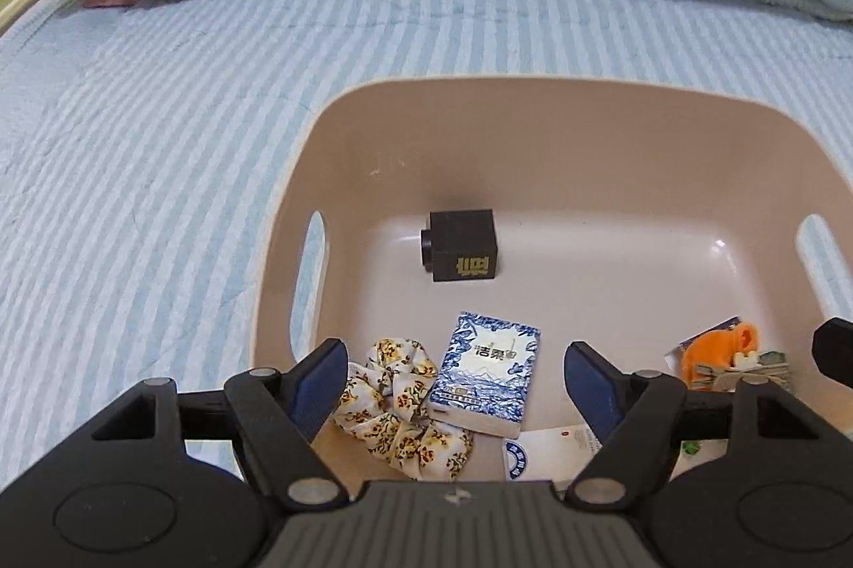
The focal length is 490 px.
Question: How wide do my fingers need to spread to hold the dark cube?
[a] 0.021 metres
[b] 0.010 metres
[c] 0.045 metres
[d] 0.004 metres
Answer: c

Question: Which is the far one, the blue striped bed sheet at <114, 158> or the beige bin at <651, 211>?
[a] the blue striped bed sheet
[b] the beige bin
Answer: a

Question: Give me the depth of the dark cube.
[a] 0.143 metres
[b] 0.289 metres
Answer: b

Question: How far would I have to move to get from the dark cube at <458, 243> to the blue striped bed sheet at <114, 158> in a straight line?
[a] 0.155 metres
[b] 0.339 metres
[c] 0.739 metres
Answer: b

